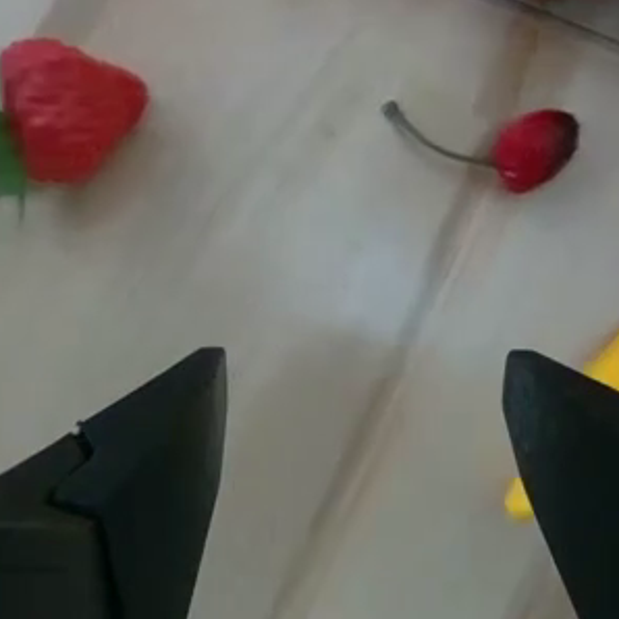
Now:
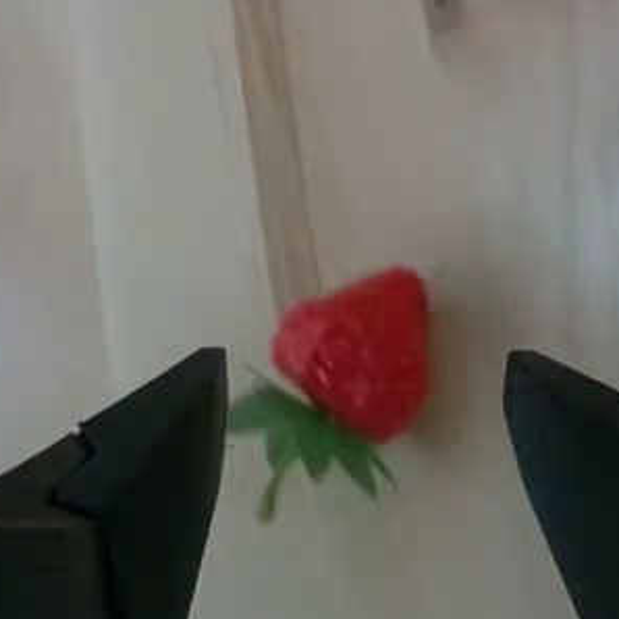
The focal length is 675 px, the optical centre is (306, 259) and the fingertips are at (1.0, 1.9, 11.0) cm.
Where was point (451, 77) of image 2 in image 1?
out of view
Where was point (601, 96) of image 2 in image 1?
[349, 78]
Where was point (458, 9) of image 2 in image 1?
out of view
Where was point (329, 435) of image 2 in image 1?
out of view
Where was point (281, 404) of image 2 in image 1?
out of view
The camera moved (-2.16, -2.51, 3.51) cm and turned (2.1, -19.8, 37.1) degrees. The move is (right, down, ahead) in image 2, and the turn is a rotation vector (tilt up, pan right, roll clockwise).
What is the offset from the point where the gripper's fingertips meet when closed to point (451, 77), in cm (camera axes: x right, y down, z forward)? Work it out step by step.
In image 1: out of view, so can't triangulate
Depth ≈ 14.6 cm
Right of the camera = (x - centre x) · depth / focal length = (451 - 306) · 14.6 / 675 = 3.1 cm
Down from the camera = (y - centre y) · depth / focal length = (77 - 259) · 14.6 / 675 = -3.9 cm
Offset = (right, down, depth) - fingertips = (3.1, -3.9, 14.6) - (1.0, 1.9, 11.0) = (2.1, -5.8, 3.6) cm
If I closed now, would that point be between the fingertips? no
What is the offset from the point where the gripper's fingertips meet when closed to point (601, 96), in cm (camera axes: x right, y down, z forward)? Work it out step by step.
In image 1: (349, 78)
Lens distortion: small
Without the rotation = (349, 78) rotated by (-2.1, 19.8, -37.1) degrees = (459, 30)
Shift in x = 459 - 601 = -142 px
Pixels from centre = 459 - 306 = 153 px
Depth = (focal length · move right - pixels from centre · move ahead) / shift = (675 · (-2.16) - 153 · 3.51) / (-142) = (-1458 - 537.03) / (-142) = -1995.03 / (-142) = 14.0 cm
Right of the camera = (x - centre x) · depth / focal length = (601 - 306) · 14.0 / 675 = 6.1 cm
Down from the camera = (y - centre y) · depth / focal length = (96 - 259) · 14.0 / 675 = -3.4 cm
Offset = (right, down, depth) - fingertips = (6.1, -3.4, 14.0) - (1.0, 1.9, 11.0) = (5.1, -5.3, 3.0) cm
If I closed now, would that point be between the fingertips? no
